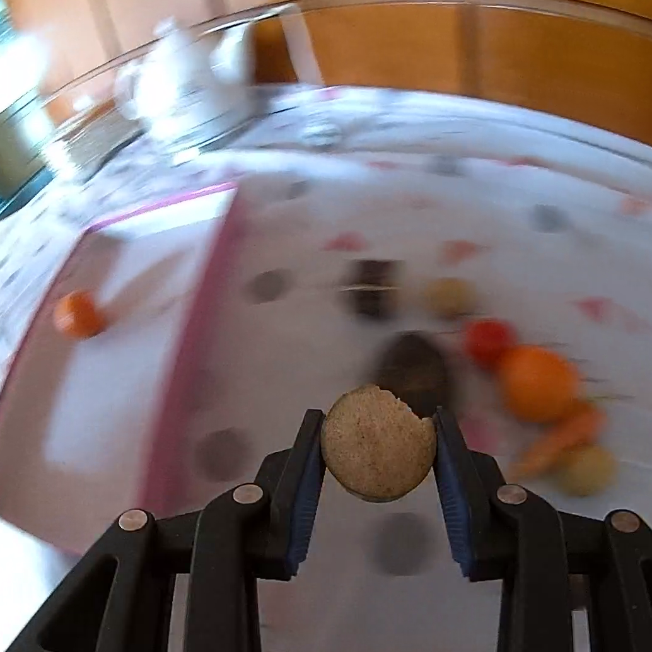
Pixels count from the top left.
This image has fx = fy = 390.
the depth move for the small carrot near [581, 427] to reach the pale round fruit near [378, 448], relative to the camera, is closer
The small carrot, as compared with the pale round fruit near [378, 448], is found further to the right in the image.
Horizontal move in the image needed to bring the pale round fruit near [378, 448] to the yellow-green fruit near [587, 470]: right.
the depth move for the pale round fruit near [378, 448] to reach the yellow-green fruit near [587, 470], relative to the camera, is farther
